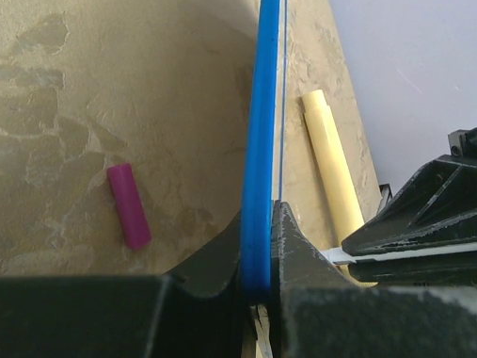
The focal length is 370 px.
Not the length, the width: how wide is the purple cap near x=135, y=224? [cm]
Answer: 1.1 centimeters
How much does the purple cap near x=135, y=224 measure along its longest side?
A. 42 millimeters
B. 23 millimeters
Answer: A.
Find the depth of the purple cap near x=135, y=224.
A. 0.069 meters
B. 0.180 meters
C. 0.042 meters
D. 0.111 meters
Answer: B.
